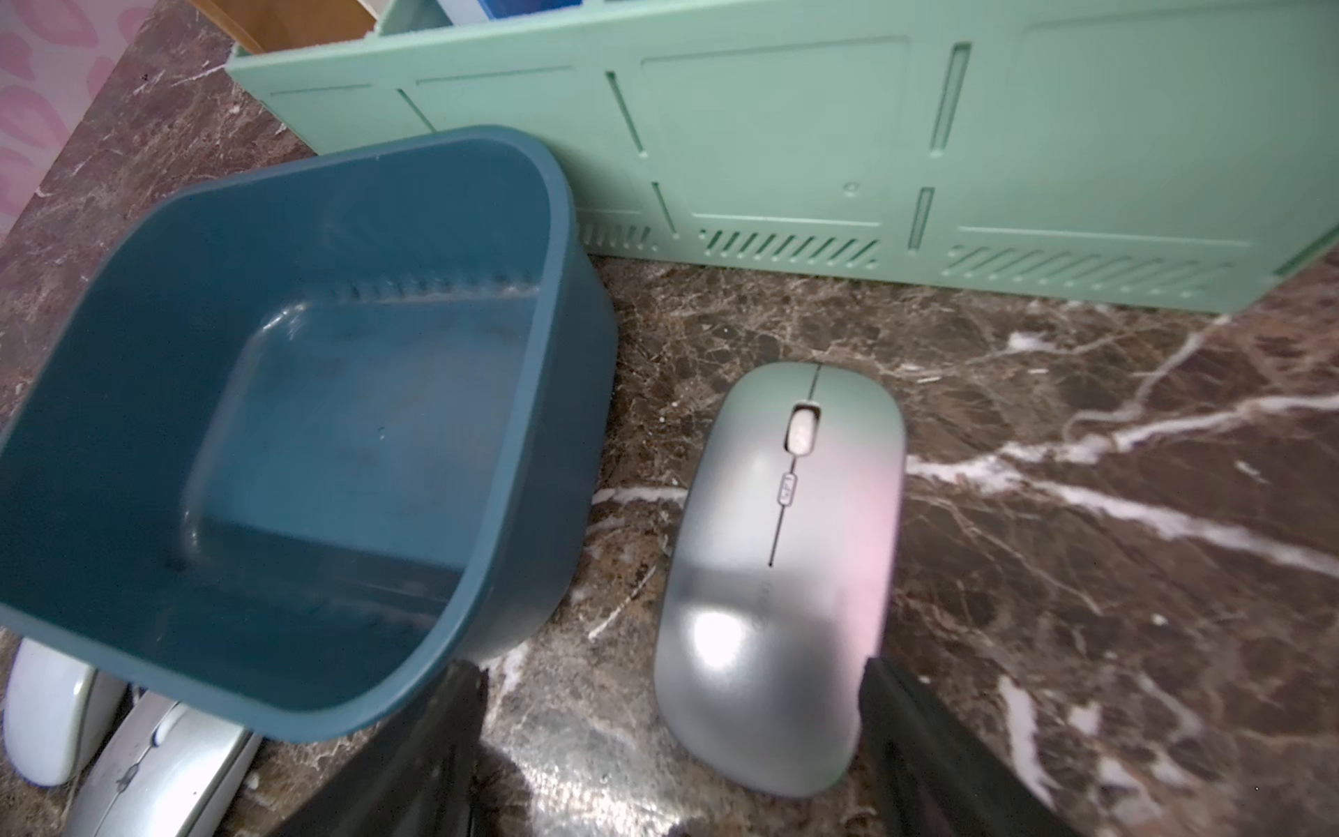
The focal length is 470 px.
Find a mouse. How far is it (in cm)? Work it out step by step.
Location: (774, 612)
Edge pixels: (672, 555), (888, 596)
Span in pixels = √((888 − 672)² + (596 − 555)²) = 220 px
Physical span ≈ 5.6 cm
Distance = focal length × physical span ÷ span in pixels = 470 × 5.6 ÷ 220 = 12.0 cm
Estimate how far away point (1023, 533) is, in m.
0.13
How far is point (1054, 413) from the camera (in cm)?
13.5
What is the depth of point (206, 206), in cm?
20.5
